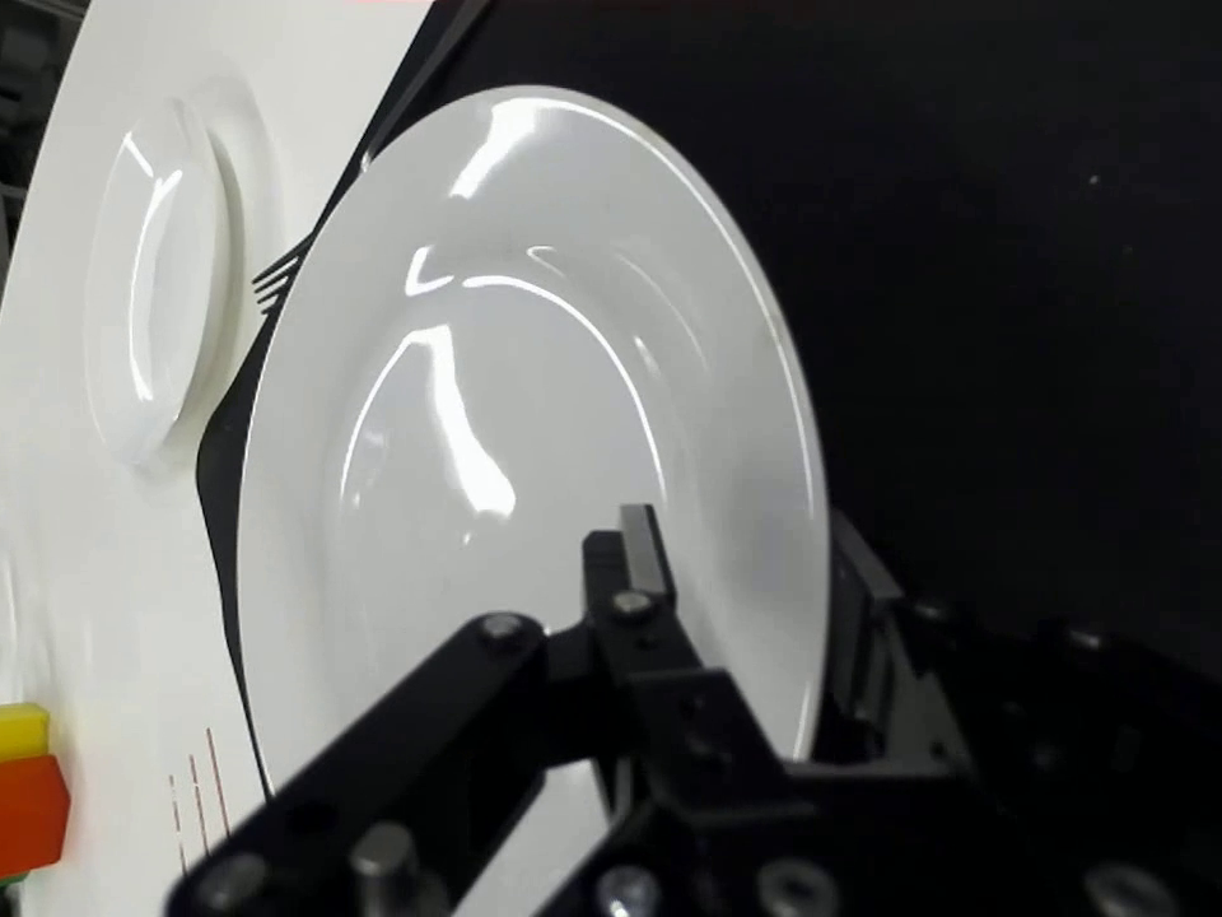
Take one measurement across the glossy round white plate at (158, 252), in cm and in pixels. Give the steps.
Actual size ~ 18.8 cm
Opposite edges: (128, 461), (182, 101)
Size in the image = sqrt((182 - 128)**2 + (461 - 101)**2) = 364 px
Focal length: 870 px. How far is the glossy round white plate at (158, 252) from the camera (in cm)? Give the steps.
Distance = focal length * actual size / size in the image = 870 * 18.8 / 364 = 44.9 cm
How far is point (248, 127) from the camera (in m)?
0.41
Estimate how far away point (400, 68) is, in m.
0.31
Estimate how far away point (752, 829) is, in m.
0.08
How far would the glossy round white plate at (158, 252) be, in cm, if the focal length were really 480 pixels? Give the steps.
Distance = focal length * actual size / size in the image = 480 * 18.8 / 364 = 24.8 cm
